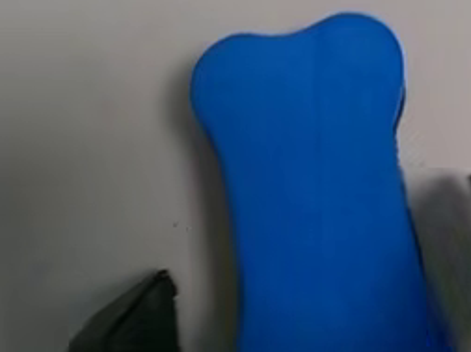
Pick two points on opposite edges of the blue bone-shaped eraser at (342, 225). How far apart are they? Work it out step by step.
True size ≈ 3.1 cm
Edges: (235, 244), (411, 213)
Size in pixels = √((411 - 235)² + (244 - 213)²) = 179 px
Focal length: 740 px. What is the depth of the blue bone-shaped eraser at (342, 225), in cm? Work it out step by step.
Depth = focal length · true size / size in pixels = 740 · 3.1 / 179 = 12.8 cm
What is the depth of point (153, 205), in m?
0.159
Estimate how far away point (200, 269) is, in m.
0.158
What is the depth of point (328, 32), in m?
0.141
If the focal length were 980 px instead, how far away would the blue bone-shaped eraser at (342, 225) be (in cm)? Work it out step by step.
Depth = focal length · true size / size in pixels = 980 · 3.1 / 179 = 17.0 cm
